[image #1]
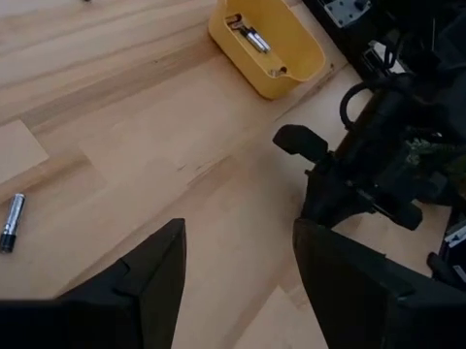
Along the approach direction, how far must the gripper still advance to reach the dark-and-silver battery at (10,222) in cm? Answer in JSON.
{"estimate_cm": 10.5}

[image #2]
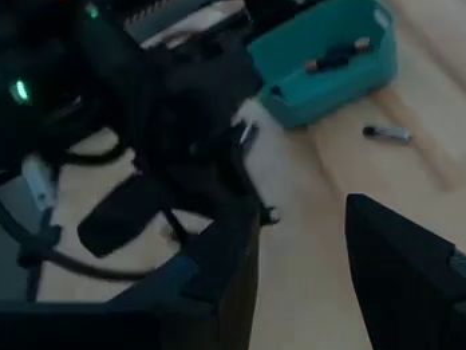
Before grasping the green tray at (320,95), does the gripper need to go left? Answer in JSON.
{"estimate": false}

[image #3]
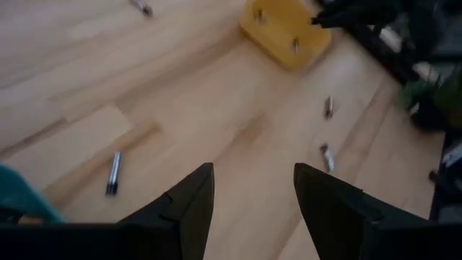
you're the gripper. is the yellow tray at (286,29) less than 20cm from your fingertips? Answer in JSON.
{"estimate": false}

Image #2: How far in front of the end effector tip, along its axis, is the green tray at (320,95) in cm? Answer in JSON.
{"estimate_cm": 31.0}

